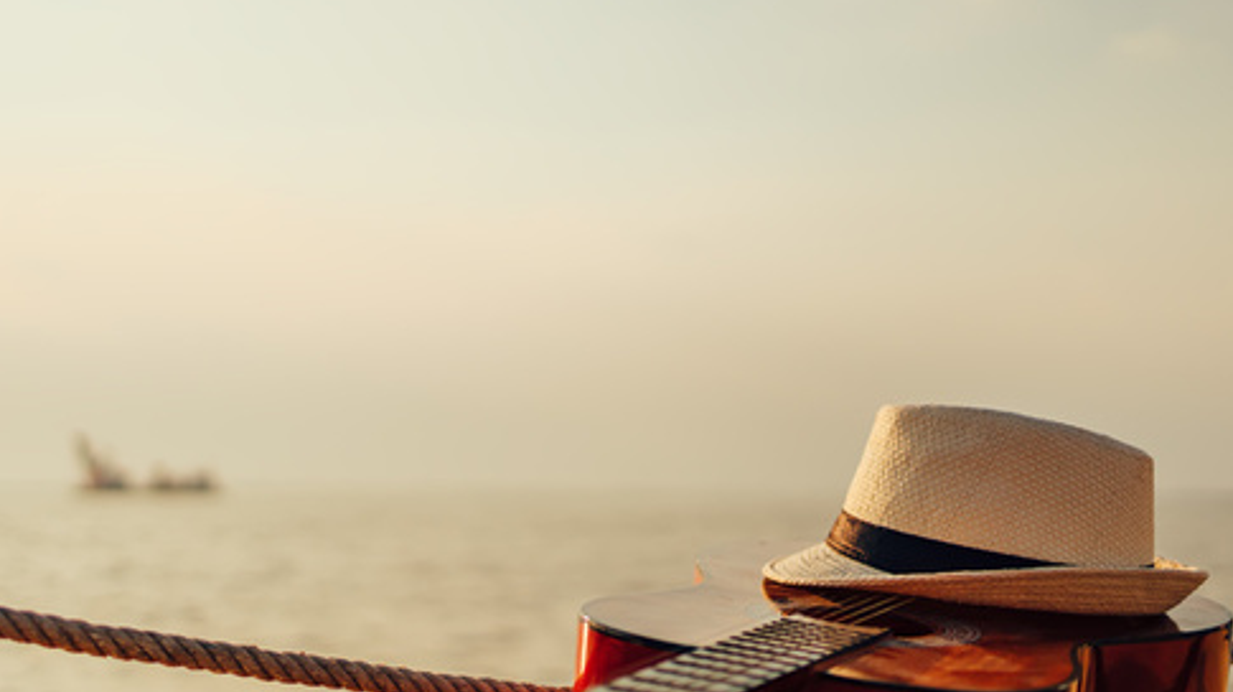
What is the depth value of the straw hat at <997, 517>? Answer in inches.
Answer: about 33.9 inches
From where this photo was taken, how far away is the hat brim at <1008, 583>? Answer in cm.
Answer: about 81.7 centimetres
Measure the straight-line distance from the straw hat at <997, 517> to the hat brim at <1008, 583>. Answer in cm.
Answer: about 6.2 centimetres
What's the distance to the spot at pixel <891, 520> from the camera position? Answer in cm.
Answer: about 89.2 centimetres
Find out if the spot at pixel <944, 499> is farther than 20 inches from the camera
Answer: yes
